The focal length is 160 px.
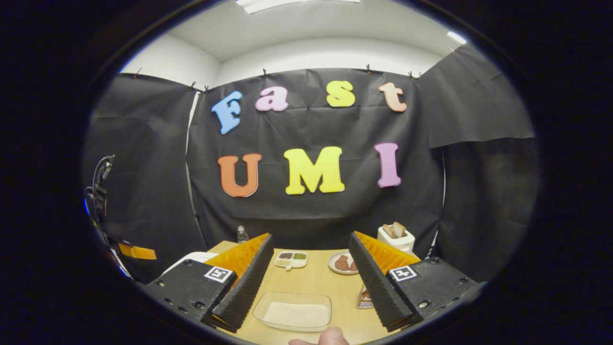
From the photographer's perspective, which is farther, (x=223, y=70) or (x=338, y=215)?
(x=223, y=70)

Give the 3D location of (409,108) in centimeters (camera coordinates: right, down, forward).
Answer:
(72.5, -54.1, 82.9)

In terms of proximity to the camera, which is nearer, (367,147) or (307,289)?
(307,289)

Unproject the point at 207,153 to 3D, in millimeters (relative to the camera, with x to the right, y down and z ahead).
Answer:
(-699, -175, 903)

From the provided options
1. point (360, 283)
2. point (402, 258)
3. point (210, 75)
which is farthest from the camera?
point (210, 75)

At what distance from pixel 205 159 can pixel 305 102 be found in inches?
31.88

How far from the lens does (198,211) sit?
0.899 m

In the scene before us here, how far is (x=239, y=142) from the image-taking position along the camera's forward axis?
934 mm

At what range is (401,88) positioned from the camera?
848 millimetres

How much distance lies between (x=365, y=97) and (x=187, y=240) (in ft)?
5.546

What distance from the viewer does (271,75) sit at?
94.2 cm

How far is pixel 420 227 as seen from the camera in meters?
0.800

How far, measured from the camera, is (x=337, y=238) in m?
0.886

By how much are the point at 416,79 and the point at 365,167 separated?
1069 mm

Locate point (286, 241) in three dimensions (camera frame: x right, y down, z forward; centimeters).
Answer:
(-13.9, 48.0, 90.2)

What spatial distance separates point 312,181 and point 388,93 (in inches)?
36.02

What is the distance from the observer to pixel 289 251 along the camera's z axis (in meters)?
0.752

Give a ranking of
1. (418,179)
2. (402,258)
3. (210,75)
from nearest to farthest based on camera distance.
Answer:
(402,258), (418,179), (210,75)

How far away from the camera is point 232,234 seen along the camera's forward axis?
3.041 feet

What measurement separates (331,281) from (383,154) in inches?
32.67

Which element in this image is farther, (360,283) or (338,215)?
(338,215)

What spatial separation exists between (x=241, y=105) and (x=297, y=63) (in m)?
0.839

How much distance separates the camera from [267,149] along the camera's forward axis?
932 millimetres
